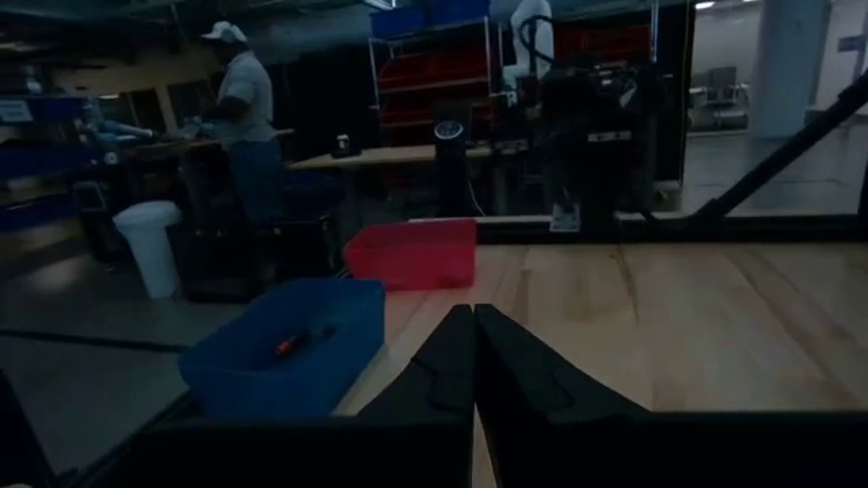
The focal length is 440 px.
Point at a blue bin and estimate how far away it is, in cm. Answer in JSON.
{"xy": [248, 387], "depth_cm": 34.2}
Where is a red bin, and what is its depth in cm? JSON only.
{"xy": [417, 256], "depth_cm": 59.9}
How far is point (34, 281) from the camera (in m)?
3.732
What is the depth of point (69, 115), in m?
4.101
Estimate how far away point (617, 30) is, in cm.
338.2
